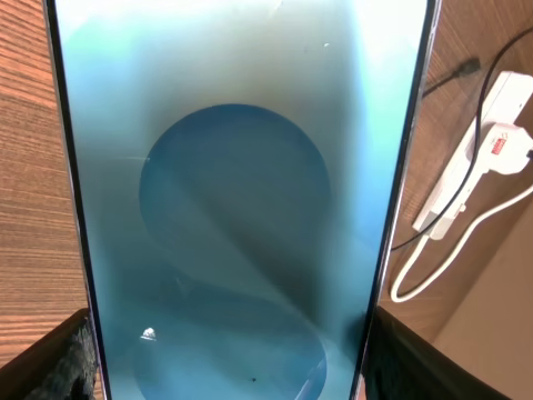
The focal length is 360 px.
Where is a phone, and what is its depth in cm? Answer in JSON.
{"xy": [238, 101], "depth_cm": 7.0}
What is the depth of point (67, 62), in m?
0.067
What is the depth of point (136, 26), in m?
0.065
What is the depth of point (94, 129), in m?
0.071
